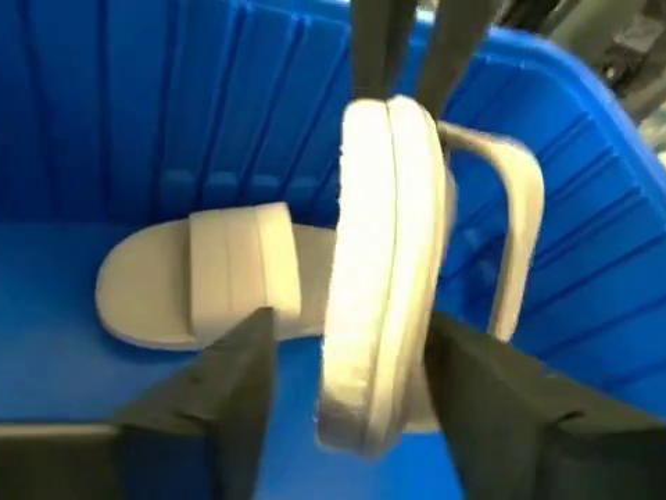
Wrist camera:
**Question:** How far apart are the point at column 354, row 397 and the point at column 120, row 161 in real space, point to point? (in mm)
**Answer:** 260

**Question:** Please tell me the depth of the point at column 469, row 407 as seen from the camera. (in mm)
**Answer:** 82

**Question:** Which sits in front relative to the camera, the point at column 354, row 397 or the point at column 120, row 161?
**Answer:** point at column 354, row 397

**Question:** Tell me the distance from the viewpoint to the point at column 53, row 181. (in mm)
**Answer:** 288

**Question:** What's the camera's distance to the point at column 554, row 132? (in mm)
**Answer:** 323

